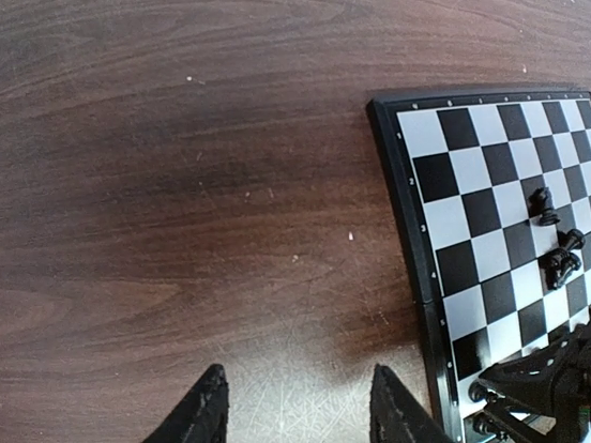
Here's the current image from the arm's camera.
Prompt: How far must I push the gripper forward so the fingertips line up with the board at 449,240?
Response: 133 millimeters

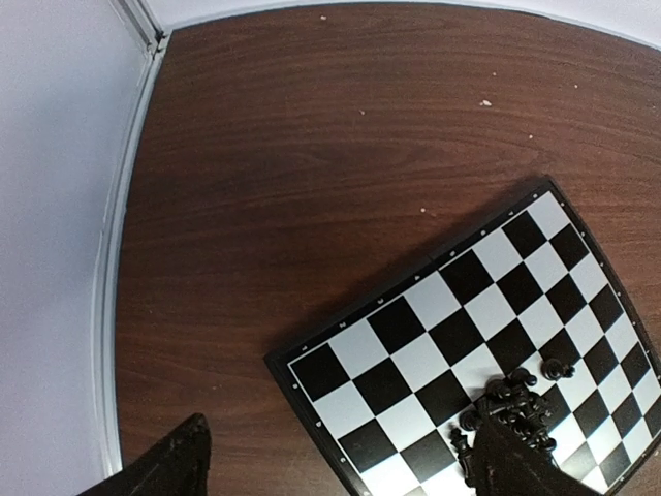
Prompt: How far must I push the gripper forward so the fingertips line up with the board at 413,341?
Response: 128 millimeters

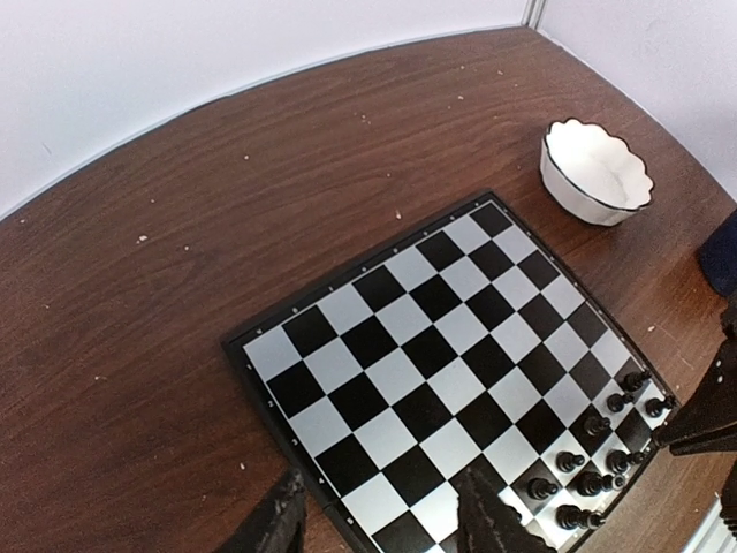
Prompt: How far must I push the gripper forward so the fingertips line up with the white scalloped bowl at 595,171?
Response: 361 millimeters

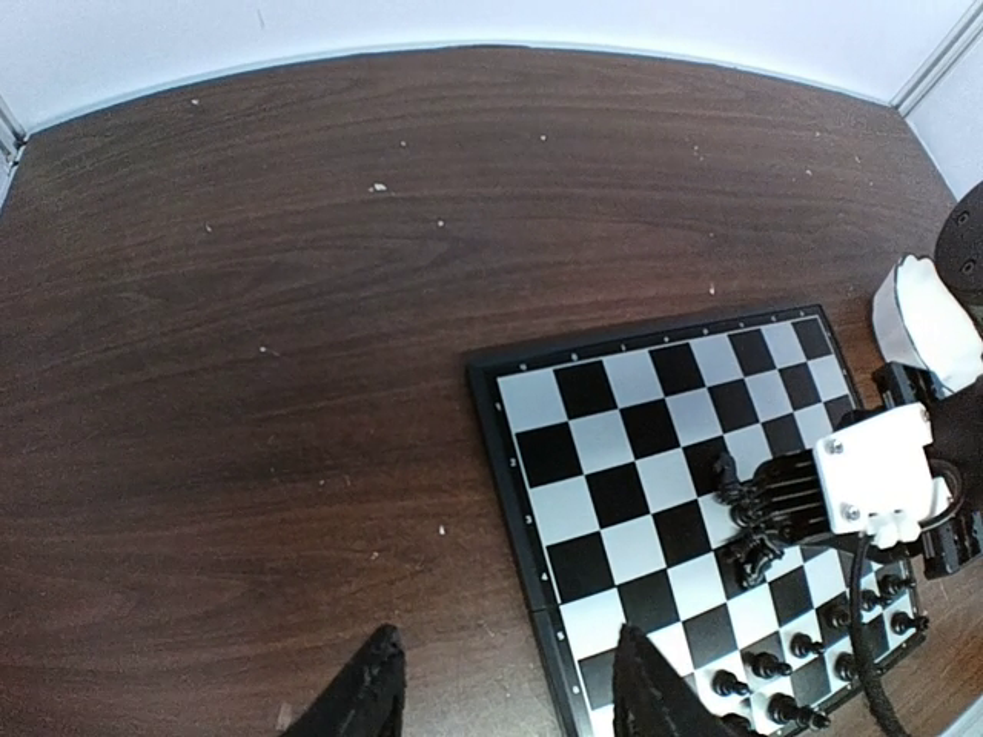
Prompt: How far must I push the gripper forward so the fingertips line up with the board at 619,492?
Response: 166 millimeters

